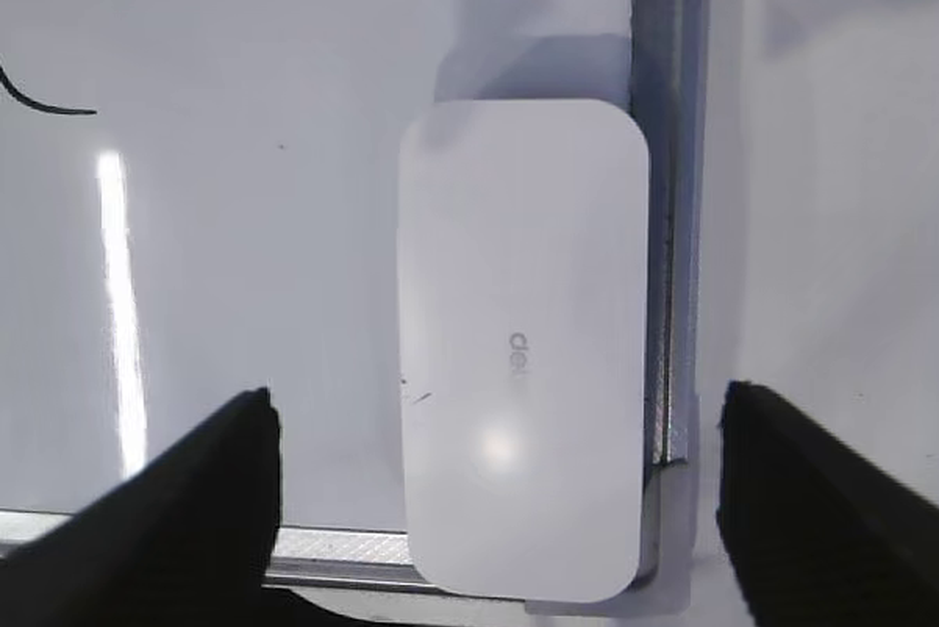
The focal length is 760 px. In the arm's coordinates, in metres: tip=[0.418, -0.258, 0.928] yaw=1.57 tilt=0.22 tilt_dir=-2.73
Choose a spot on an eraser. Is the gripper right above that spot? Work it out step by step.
Eraser: pixel (524, 352)
Spot straight below the gripper: (515, 323)
Gap right in the picture ≈ 0.002 m
Gap up in the picture ≈ -0.007 m
Picture right, in the arm's axes = (cos(yaw), sin(yaw)) = (cos(1.57), sin(1.57)) = (0.001, 1.000)
Picture up, in the arm's axes = (-sin(yaw), cos(yaw)) = (-1.000, 0.001)
Move = gap right × picture right + gap up × picture up = 0.002 × (0.001, 1.000) + (-0.007) × (-1.000, 0.001) = (0.007, 0.002) m
New position = tip + move = (0.418, -0.258) + (0.007, 0.002) = (0.425, -0.256) m
Distance to move = √(0.007² + 0.002²) = 0.007 m
Lined up (within 0.02 m)? 0.007 < 0.02, so yes
